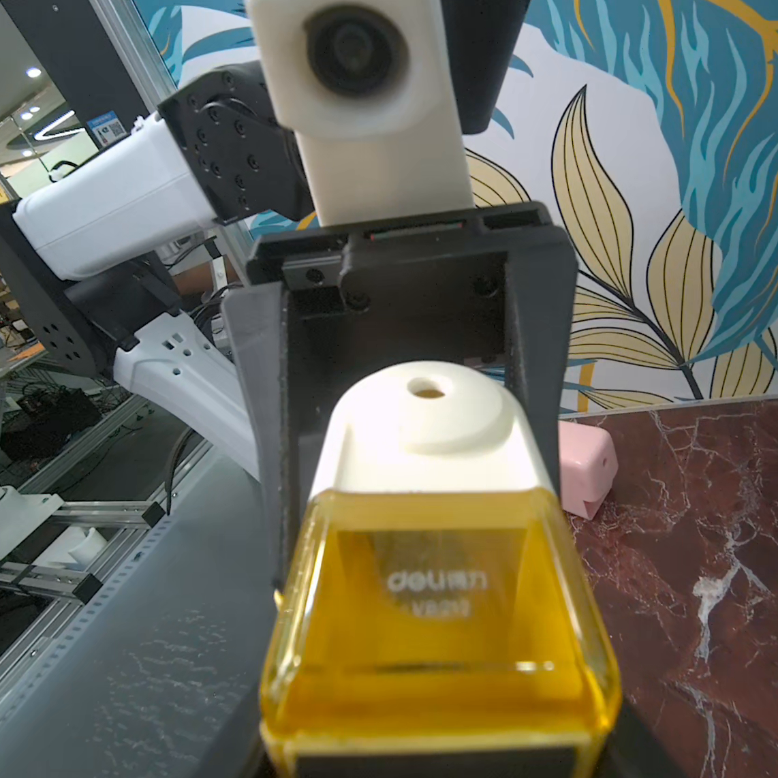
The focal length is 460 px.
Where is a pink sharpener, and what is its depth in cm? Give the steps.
Location: (589, 465)
Endpoints: (587, 425), (590, 517)
Size in the image = sqrt((590 - 587)^2 + (517 - 425)^2) = 92 px
Physical size ≈ 8.7 cm
Depth = focal length * physical size / size in the image = 460 * 8.7 / 92 = 43.5 cm
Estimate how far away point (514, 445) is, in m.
0.084
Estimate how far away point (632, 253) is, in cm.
52.8
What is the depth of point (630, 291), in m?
0.552
